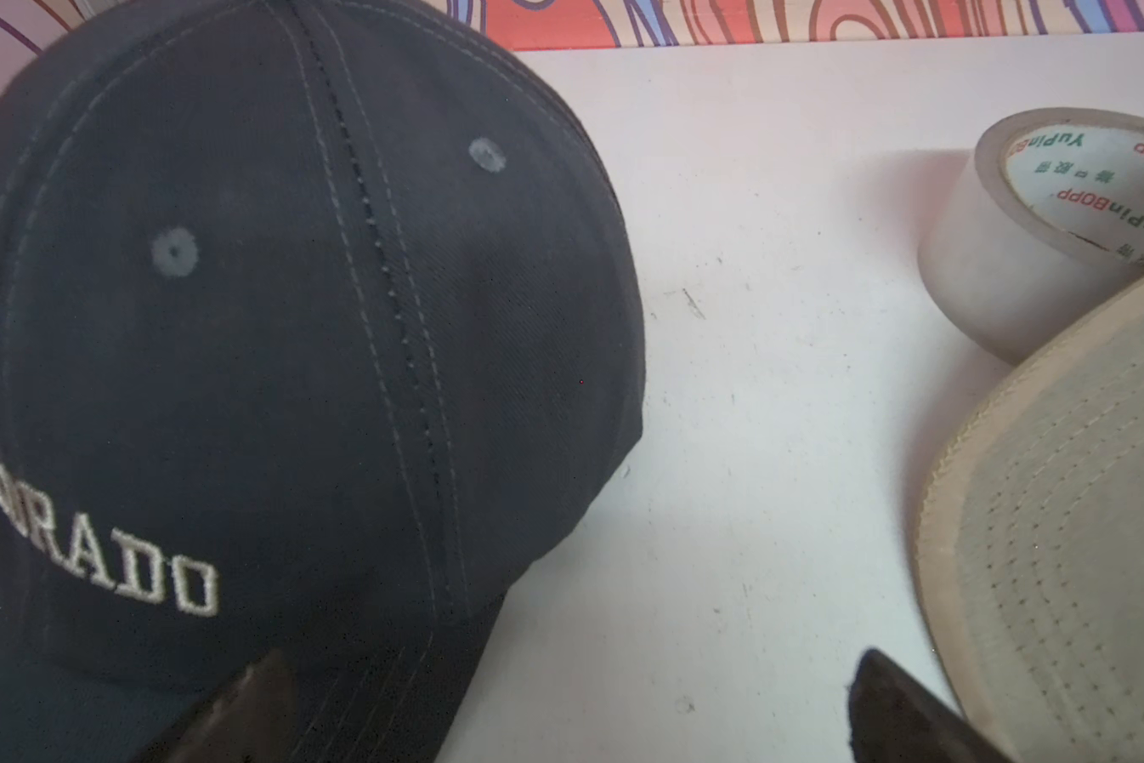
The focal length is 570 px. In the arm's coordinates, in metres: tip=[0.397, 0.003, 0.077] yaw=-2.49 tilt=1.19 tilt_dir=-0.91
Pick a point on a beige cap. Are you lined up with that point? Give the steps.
Beige cap: at (1142, 546)
Spot straight below the gripper: (565, 756)
Error right in the image ≈ 0.146 m
Error up in the image ≈ 0.036 m
Image right, in the arm's axes = (cos(yaw), sin(yaw)) = (cos(-2.49), sin(-2.49)) = (-0.795, -0.606)
Image up, in the arm's axes = (-sin(yaw), cos(yaw)) = (0.606, -0.795)
Move = error right * image right + error up * image up = 0.146 * (-0.795, -0.606) + 0.036 * (0.606, -0.795) = (-0.094, -0.117) m
Target = tip + move = (0.397, 0.003) + (-0.094, -0.117) = (0.303, -0.114) m
Distance to move = sqrt((-0.094)^2 + (-0.117)^2) = 0.150 m
Lined up (within 0.02 m)? 0.150 >= 0.02, so no
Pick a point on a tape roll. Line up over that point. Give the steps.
Tape roll: at (1085, 195)
Spot straight below the gripper: (565, 756)
Error right in the image ≈ 0.219 m
Error up in the image ≈ 0.178 m
Image right, in the arm's axes = (cos(yaw), sin(yaw)) = (cos(-2.49), sin(-2.49)) = (-0.795, -0.606)
Image up, in the arm's axes = (-sin(yaw), cos(yaw)) = (0.606, -0.795)
Move = error right * image right + error up * image up = 0.219 * (-0.795, -0.606) + 0.178 * (0.606, -0.795) = (-0.066, -0.274) m
Target = tip + move = (0.397, 0.003) + (-0.066, -0.274) = (0.331, -0.271) m
Distance to move = sqrt((-0.066)^2 + (-0.274)^2) = 0.282 m
Lined up already (within 0.02 m)? 0.282 >= 0.02, so no
